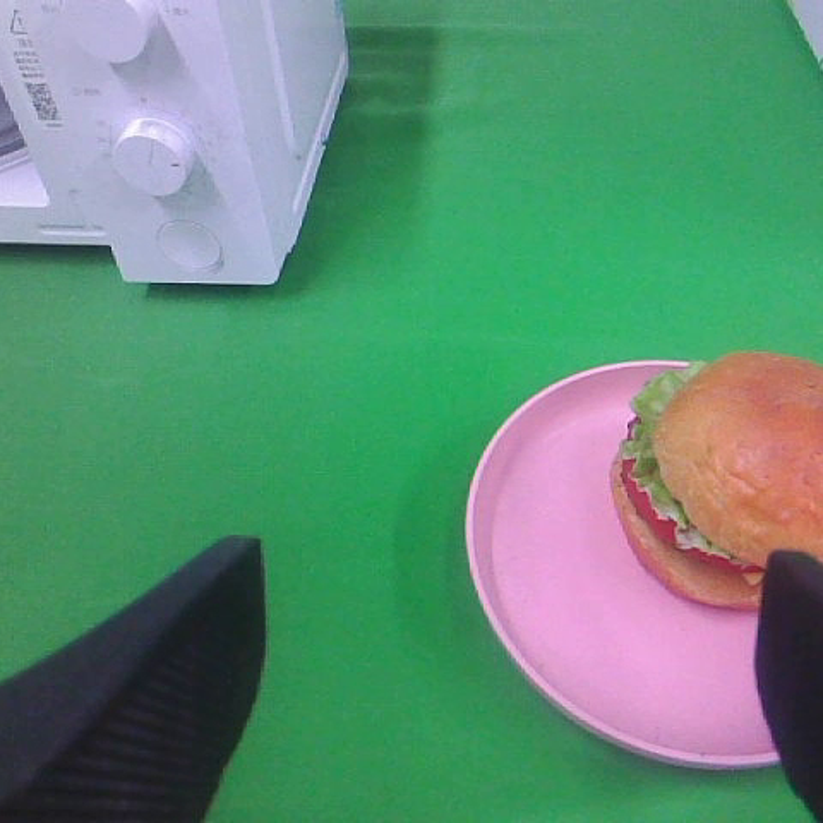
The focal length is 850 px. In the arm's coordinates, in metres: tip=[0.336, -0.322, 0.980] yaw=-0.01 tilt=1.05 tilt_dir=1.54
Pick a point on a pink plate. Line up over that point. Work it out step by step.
Pink plate: pixel (556, 585)
Where the gripper would land: below the image
Gap right in the image ≈ 0.029 m
Gap up in the image ≈ 0.119 m
Image right, in the arm's axes = (cos(yaw), sin(yaw)) = (cos(-0.01), sin(-0.01)) = (1.000, -0.010)
Image up, in the arm's axes = (-sin(yaw), cos(yaw)) = (0.010, 1.000)
Move = gap right * image right + gap up * image up = 0.029 * (1.000, -0.010) + 0.119 * (0.010, 1.000) = (0.030, 0.119) m
Target = tip + move = (0.336, -0.322) + (0.030, 0.119) = (0.366, -0.203) m
Distance to move = sqrt(0.030^2 + 0.119^2) = 0.123 m
Lined up already (within 0.02 m)? 0.123 >= 0.02, so no
